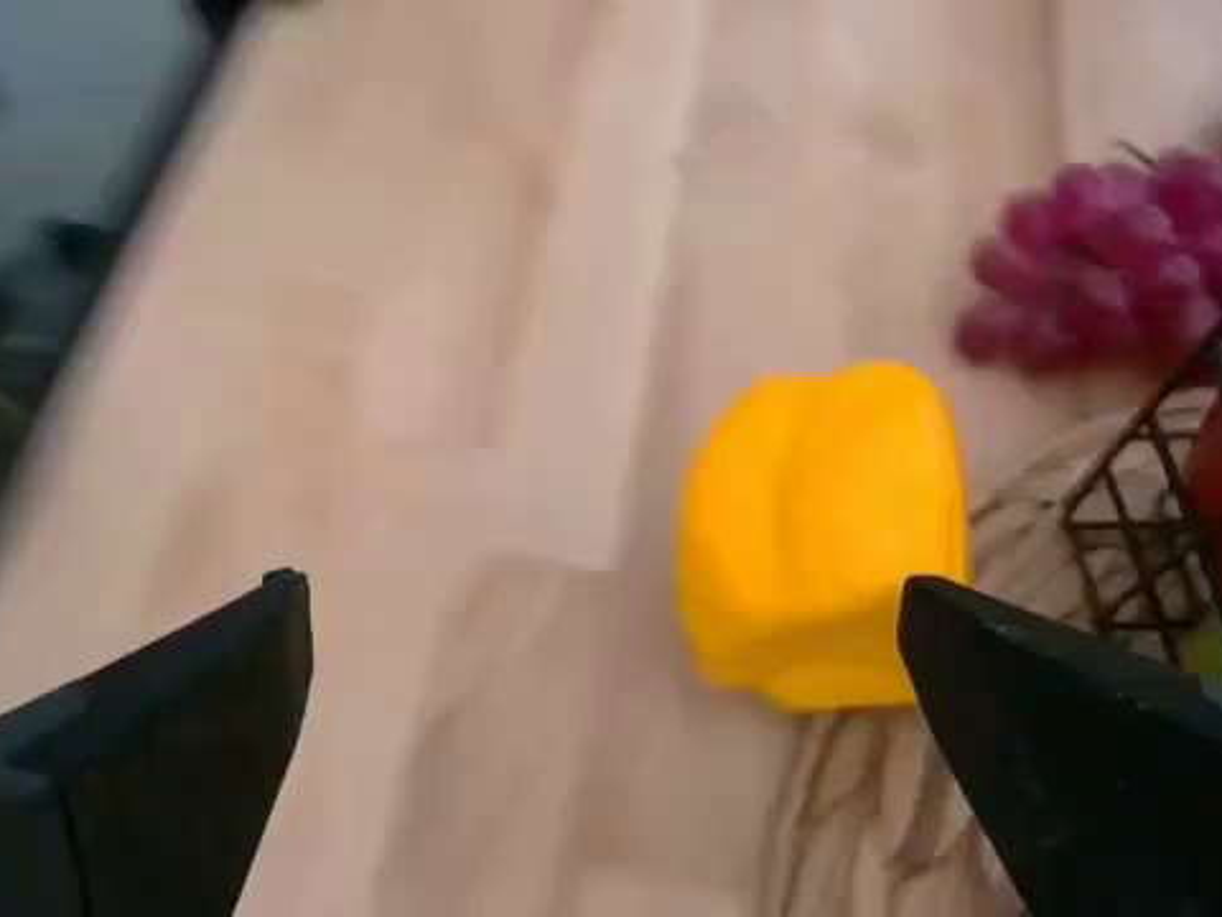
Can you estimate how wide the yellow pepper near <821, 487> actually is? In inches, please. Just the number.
2.5
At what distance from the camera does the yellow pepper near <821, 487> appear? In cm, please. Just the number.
18.4
